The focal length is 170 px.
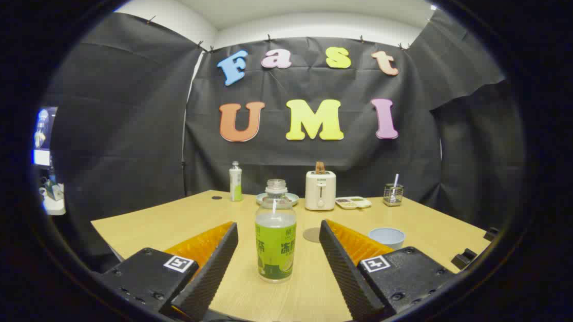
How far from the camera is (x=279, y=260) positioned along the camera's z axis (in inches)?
7.17

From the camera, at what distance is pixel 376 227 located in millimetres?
398

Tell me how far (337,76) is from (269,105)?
0.51 metres

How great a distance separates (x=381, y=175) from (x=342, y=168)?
0.25 m

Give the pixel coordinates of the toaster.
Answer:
[320,189]

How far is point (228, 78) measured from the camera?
0.97m

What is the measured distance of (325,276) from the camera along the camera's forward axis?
21.2 centimetres

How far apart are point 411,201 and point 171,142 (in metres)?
1.35

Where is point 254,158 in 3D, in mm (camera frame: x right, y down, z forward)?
(-186, -18, 949)

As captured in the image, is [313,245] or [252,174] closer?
[313,245]

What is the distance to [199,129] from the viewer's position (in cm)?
91.9

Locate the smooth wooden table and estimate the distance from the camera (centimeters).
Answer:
(153,225), 32.0 centimeters

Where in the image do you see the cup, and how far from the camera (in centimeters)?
[386,237], 22.4 centimeters

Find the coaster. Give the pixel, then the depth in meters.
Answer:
[311, 234], 0.399 meters

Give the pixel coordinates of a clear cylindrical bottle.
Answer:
[275, 233]

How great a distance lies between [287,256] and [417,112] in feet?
4.03

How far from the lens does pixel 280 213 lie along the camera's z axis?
19.6 centimetres

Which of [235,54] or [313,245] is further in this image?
[235,54]

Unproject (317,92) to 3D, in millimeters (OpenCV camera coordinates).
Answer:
(192, -485, 931)

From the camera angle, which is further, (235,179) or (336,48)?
(336,48)

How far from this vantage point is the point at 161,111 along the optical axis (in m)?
0.69

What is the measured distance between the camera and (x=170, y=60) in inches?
24.56
